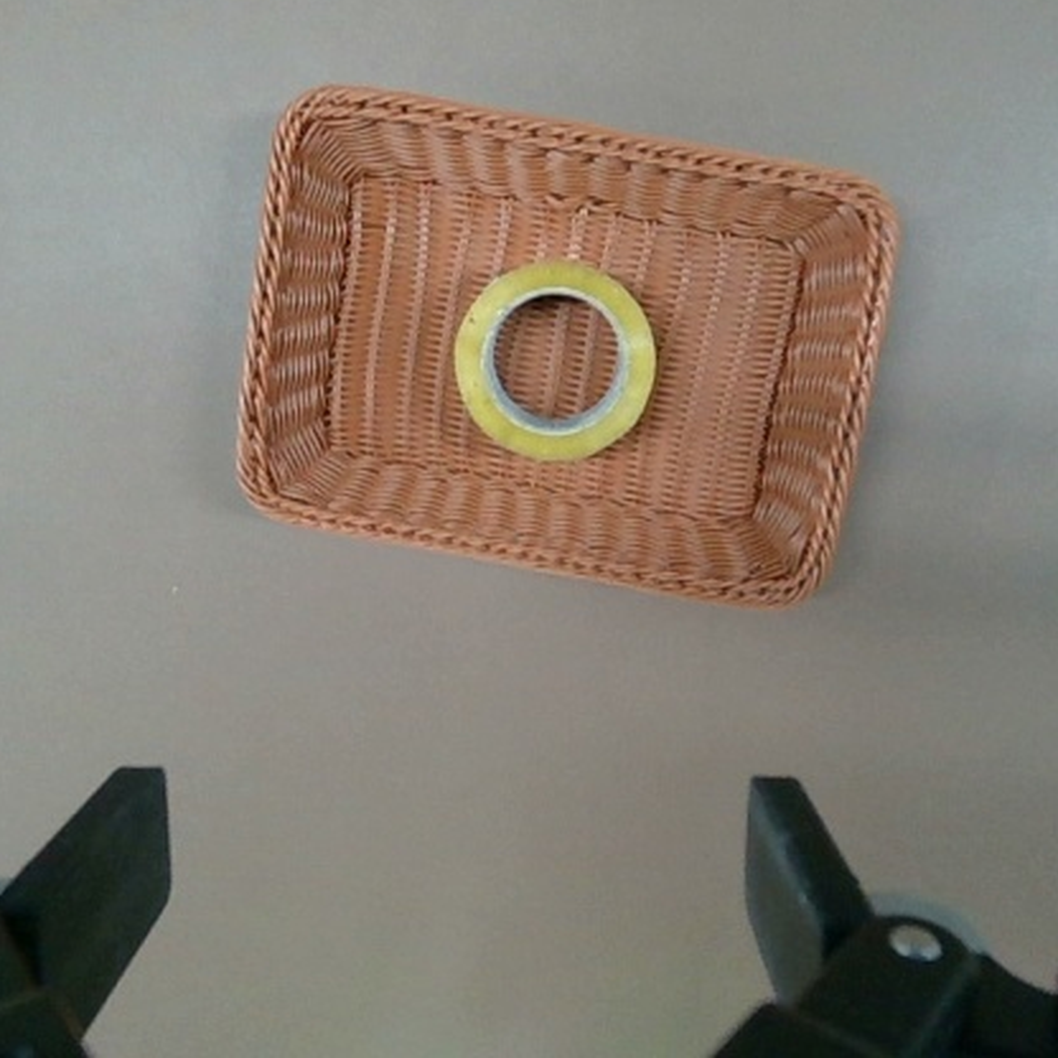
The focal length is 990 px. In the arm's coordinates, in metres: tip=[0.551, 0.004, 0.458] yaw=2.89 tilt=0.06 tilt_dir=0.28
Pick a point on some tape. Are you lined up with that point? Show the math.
Tape: at (540, 436)
Going straight down, the gripper lands at: (541, 473)
Gap right in the picture ~ 0.001 m
Gap up in the picture ~ 0.028 m
Picture right, in the arm's axes = (cos(yaw), sin(yaw)) = (cos(2.89), sin(2.89)) = (-0.969, 0.249)
Picture up, in the arm's axes = (-sin(yaw), cos(yaw)) = (-0.249, -0.969)
Move = gap right * picture right + gap up * picture up = 0.001 * (-0.969, 0.249) + 0.028 * (-0.249, -0.969) = (-0.008, -0.027) m
New position = tip + move = (0.551, 0.004) + (-0.008, -0.027) = (0.543, -0.023) m
Length of the move = sqrt((-0.008)**2 + (-0.027)**2) = 0.028 m
Lined up (within 0.02 m)? 0.028 >= 0.02, so no
